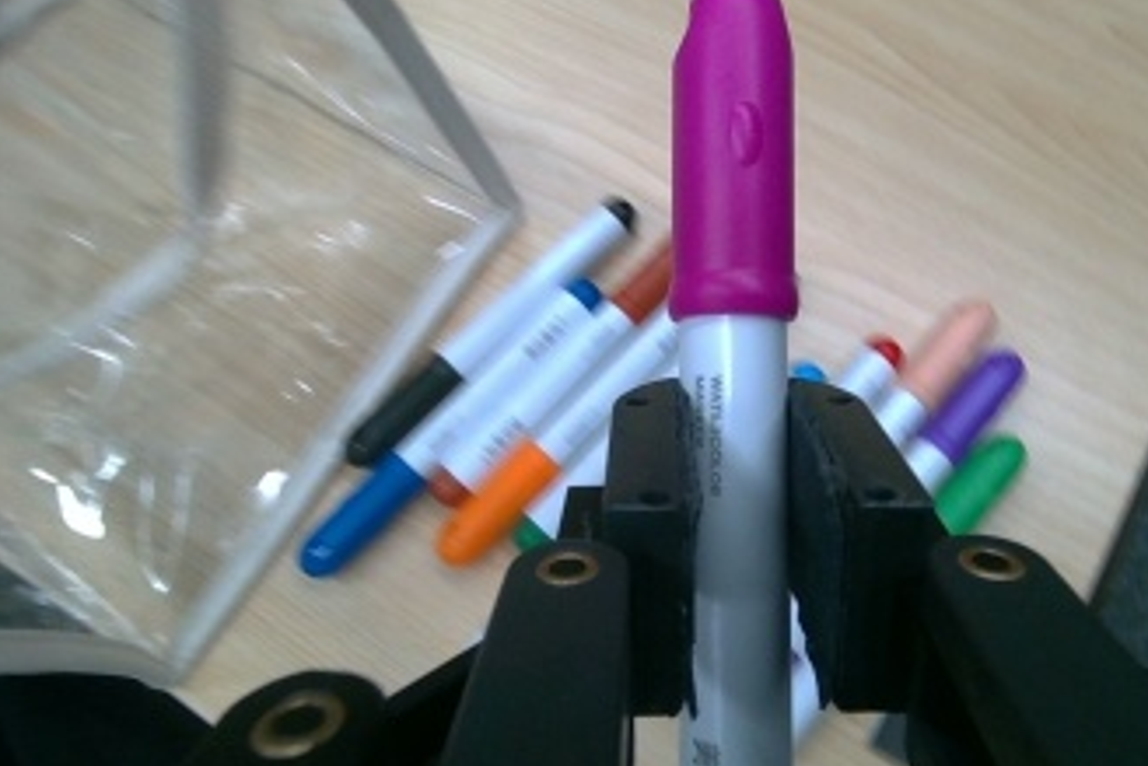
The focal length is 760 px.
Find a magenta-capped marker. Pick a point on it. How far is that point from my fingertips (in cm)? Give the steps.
Where the fingertips would meet: at (727, 432), depth ≈ 11.2 cm
Magenta-capped marker: at (733, 64), depth ≈ 10.8 cm
Forward = object depth − fingertip depth = 10.8 − 11.2 = -0.4 cm
Right of the fingertips ≈ 0.1 cm
Down from the fingertips ≈ -5.2 cm
Total distance = √(forward² + right² + down²) = √((-0.4)² + 0.1² + (-5.2)²) = 5.2 cm
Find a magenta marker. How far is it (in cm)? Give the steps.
Position in the image: (733, 299)
Opposite edges: (687, 388), (785, 388)
Size in pixels = 785 − 687 = 98 px
True size ≈ 1.4 cm
Distance = focal length × true size ÷ size in pixels = 760 × 1.4 ÷ 98 = 10.9 cm
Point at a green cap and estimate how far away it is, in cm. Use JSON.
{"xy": [985, 473], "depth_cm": 25.2}
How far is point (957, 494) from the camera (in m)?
0.250
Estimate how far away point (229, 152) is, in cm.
31.0
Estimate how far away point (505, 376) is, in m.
0.263
